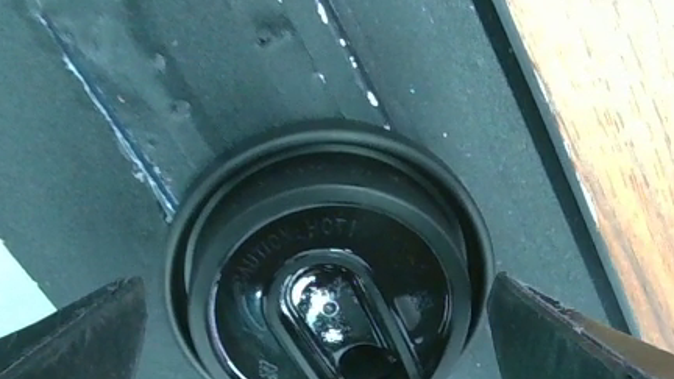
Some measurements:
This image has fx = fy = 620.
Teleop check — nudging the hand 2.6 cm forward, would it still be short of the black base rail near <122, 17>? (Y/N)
Y.
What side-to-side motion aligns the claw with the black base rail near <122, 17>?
About 4.6 cm left.
